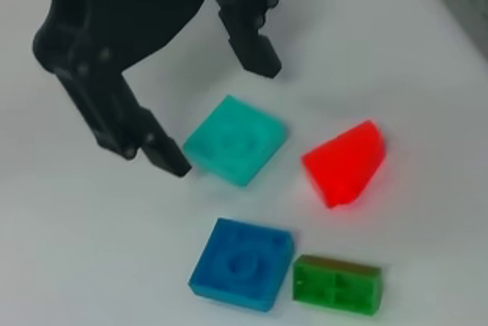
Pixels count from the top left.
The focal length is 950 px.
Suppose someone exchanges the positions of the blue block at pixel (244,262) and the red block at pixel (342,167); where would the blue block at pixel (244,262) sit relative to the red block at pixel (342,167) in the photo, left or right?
right
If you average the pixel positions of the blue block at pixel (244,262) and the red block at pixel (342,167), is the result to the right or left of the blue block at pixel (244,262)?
right
